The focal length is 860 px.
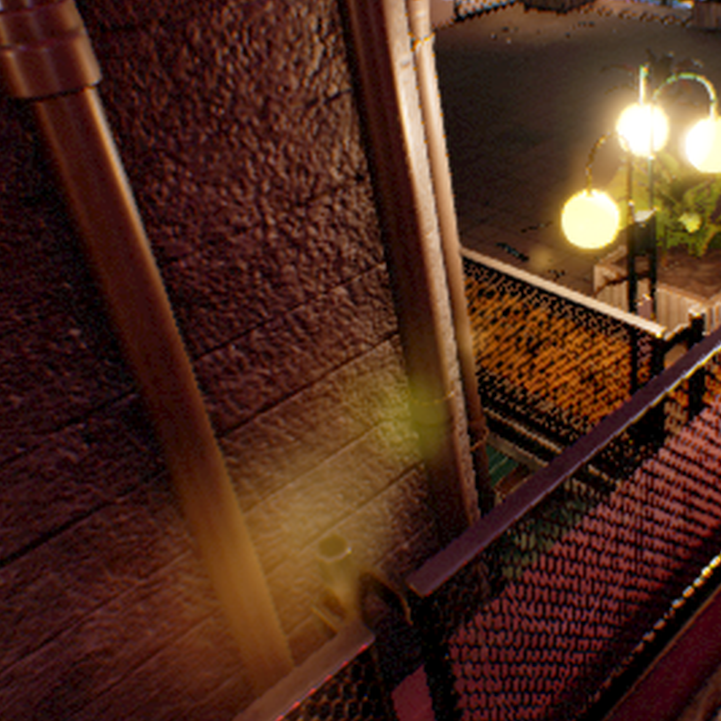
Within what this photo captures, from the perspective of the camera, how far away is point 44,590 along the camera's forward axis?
11.4ft

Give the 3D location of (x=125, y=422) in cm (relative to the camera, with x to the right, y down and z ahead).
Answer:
(-82, 21, 341)

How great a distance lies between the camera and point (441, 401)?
154 inches

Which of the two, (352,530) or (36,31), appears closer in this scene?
(36,31)

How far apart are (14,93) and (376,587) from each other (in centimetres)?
164

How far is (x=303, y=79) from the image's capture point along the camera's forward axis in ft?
10.8

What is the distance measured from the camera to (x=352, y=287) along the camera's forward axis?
3.81 meters

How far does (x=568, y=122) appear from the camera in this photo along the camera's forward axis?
9.85 meters

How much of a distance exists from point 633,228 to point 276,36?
2.14 m

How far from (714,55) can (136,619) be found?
35.2ft

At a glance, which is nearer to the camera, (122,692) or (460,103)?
(122,692)

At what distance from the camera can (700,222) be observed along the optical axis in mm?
5643

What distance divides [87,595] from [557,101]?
8.82 meters

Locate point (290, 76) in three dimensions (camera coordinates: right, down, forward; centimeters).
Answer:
(-24, -107, 325)

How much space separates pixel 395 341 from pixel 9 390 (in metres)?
1.65

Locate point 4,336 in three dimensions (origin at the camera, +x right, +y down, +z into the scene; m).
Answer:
(-1.10, -0.10, 3.02)

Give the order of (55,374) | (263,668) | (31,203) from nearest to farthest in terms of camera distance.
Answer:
(31,203)
(55,374)
(263,668)

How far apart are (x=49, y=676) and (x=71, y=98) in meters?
2.24

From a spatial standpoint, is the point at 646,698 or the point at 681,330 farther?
the point at 681,330

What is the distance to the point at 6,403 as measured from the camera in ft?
10.2

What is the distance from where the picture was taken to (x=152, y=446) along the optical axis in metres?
3.52

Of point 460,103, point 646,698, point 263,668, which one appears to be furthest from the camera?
point 460,103

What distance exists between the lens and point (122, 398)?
3.36 m
